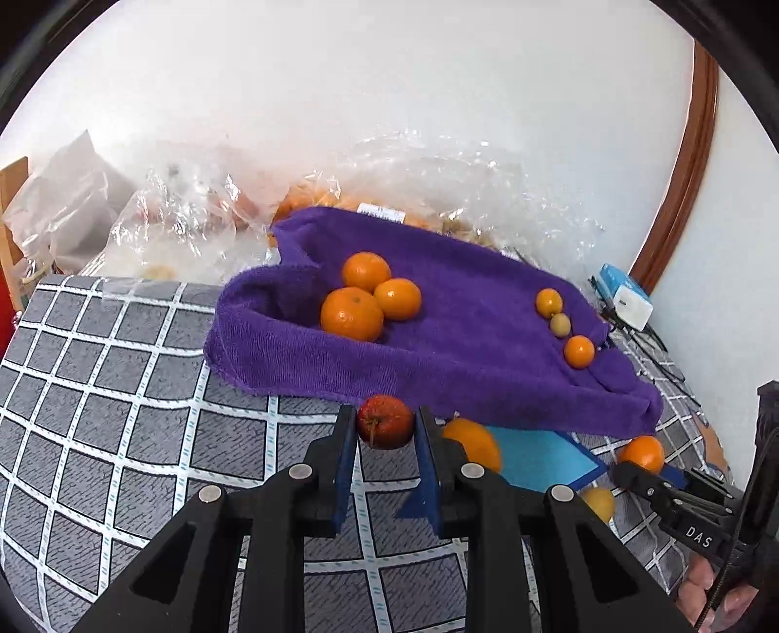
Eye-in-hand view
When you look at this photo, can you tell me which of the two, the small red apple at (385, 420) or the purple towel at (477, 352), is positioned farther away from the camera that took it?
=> purple towel
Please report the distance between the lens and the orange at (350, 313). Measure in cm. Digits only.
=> 17.7
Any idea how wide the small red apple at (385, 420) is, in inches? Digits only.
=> 0.8
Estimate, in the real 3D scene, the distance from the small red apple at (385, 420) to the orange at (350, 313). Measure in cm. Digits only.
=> 8.8
